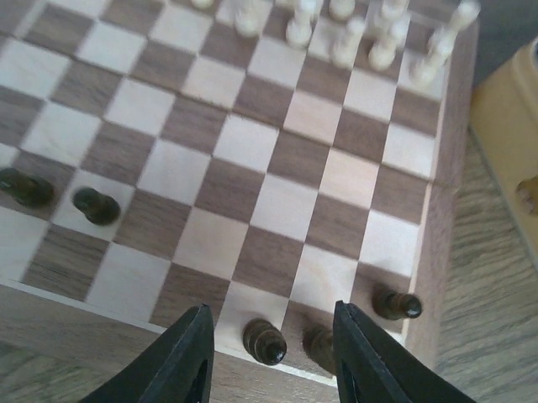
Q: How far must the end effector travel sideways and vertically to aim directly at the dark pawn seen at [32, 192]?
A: Left: 0.111 meters / up: 0.014 meters
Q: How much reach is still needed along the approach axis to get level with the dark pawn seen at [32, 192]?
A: Approx. 0.066 meters
